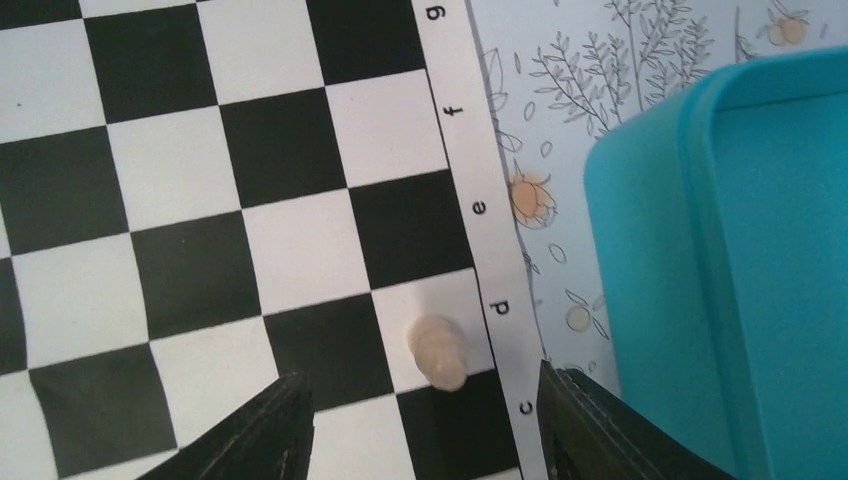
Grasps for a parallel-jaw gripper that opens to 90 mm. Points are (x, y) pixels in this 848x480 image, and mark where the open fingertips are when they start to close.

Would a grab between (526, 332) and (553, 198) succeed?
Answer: No

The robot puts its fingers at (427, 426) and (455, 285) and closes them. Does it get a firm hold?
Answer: Yes

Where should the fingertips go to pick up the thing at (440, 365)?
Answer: [[390, 383], [481, 323]]

